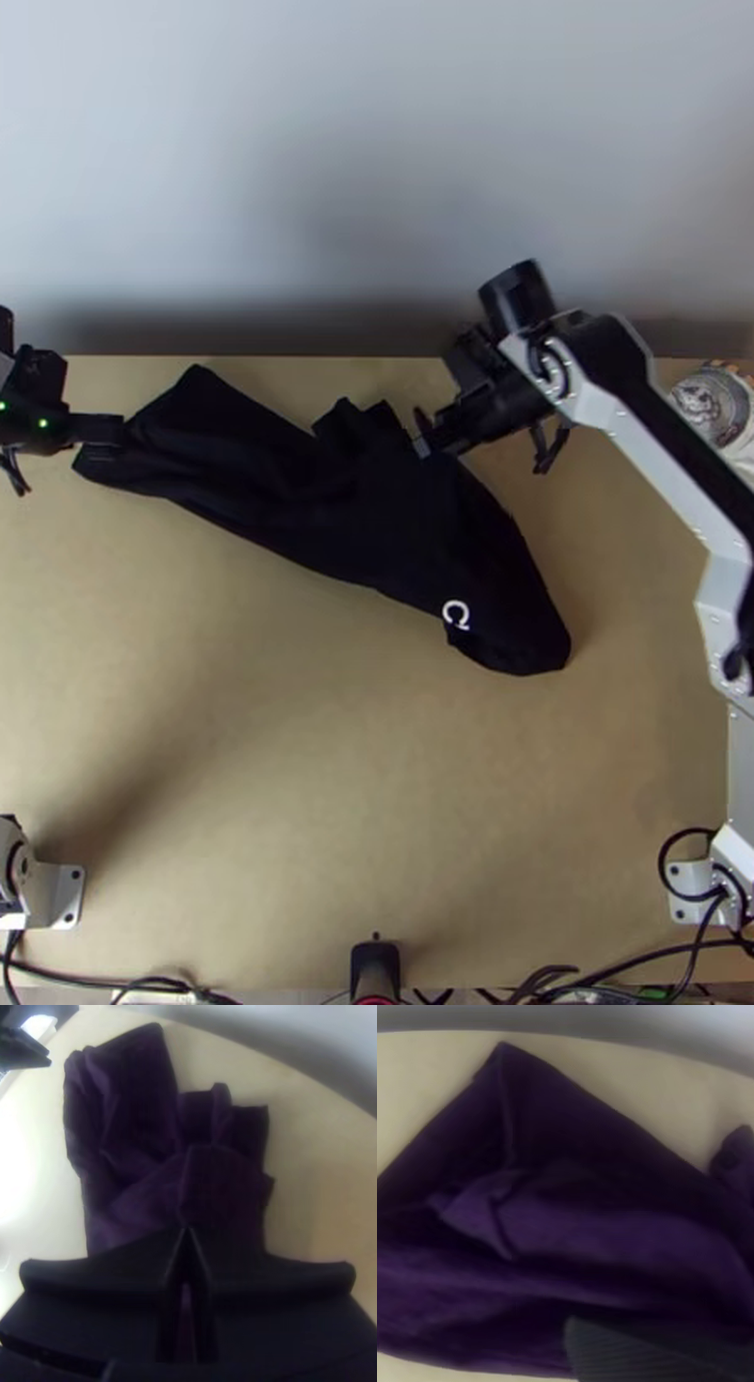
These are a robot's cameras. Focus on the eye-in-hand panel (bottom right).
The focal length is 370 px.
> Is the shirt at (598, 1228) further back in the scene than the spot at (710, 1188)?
nope
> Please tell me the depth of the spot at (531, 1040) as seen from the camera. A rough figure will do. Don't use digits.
twenty-eight centimetres
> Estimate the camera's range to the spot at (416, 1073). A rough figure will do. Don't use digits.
twenty-three centimetres
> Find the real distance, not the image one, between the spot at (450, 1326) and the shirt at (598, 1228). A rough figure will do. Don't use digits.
nine centimetres
